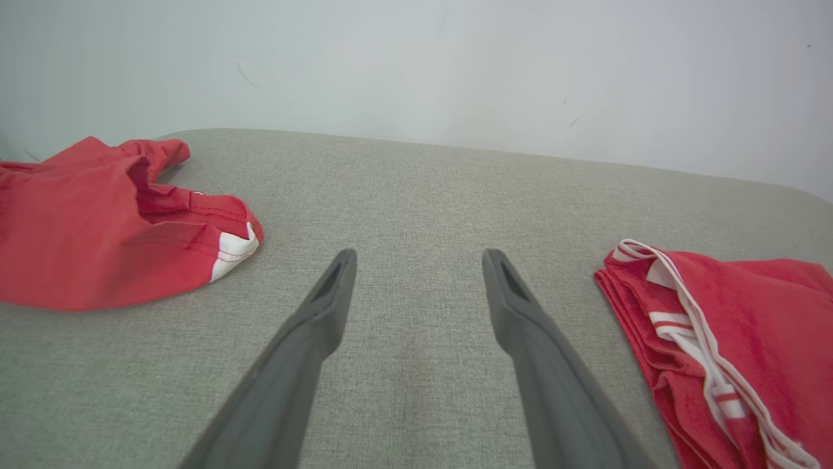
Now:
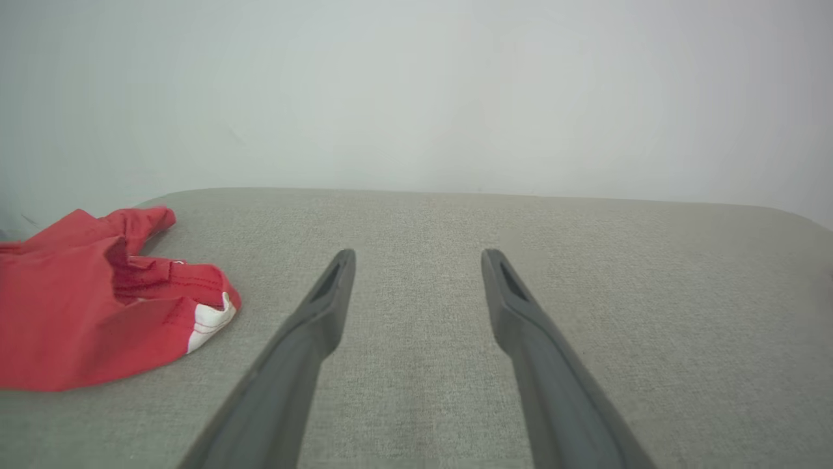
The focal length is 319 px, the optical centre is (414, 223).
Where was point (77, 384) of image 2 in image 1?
[98, 305]
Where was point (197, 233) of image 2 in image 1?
[212, 169]
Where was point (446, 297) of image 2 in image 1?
[470, 244]
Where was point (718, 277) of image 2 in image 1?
[739, 246]
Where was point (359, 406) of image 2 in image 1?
[386, 339]
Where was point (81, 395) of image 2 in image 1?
[102, 317]
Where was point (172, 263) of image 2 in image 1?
[191, 193]
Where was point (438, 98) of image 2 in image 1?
[462, 46]
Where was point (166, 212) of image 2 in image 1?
[181, 145]
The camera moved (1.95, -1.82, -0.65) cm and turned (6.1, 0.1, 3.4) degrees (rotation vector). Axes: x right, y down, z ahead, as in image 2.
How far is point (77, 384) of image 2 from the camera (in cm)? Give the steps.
In image 1: (98, 305)
Lens distortion: too large to triangulate
Estimated depth: about 16.7 cm
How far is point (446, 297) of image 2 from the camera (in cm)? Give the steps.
In image 1: (470, 244)
Lens distortion: small
Corrected for the turn = (470, 244) rotated by (-6.1, -0.1, -3.4) degrees = (472, 275)
Disparity in x = 472 - 446 = 26 px
Pixels from centre = 472 - 414 = 58 px
Depth = (focal length * move right - pixels from centre * move ahead) / disparity = (319 * 1.95 - 58 * (-0.65)) / 26 = (622.05 - (-37.7)) / 26 = 659.75 / 26 = 25.4 cm
